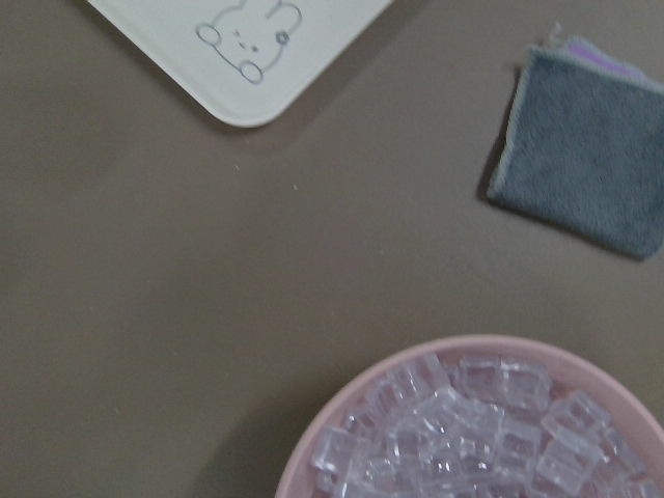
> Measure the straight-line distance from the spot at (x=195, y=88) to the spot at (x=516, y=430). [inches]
11.6 in
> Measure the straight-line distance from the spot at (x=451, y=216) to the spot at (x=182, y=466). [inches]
9.6 in
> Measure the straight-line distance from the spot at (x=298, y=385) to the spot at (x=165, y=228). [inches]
5.4 in
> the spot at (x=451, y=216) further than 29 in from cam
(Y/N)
N
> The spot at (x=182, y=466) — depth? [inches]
12.2 in
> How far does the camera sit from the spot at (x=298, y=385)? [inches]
12.5 in
